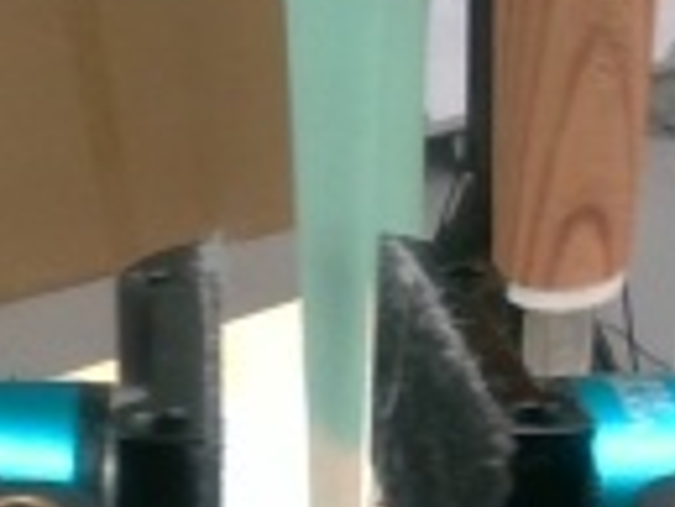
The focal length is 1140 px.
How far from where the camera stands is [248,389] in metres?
0.675

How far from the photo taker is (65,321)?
6.277 feet

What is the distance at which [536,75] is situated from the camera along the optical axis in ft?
0.523

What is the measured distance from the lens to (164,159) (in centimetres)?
202.6

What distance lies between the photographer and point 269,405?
660 millimetres

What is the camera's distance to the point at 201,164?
2.064m

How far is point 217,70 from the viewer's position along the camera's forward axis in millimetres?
2001

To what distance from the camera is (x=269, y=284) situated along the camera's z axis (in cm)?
201.4
